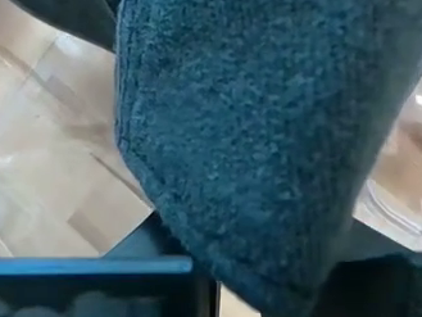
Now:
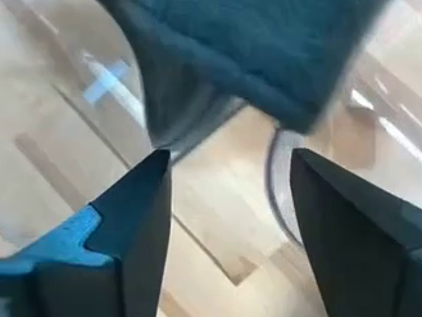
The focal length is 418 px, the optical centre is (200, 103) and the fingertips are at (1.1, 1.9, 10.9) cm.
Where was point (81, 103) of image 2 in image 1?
[124, 172]
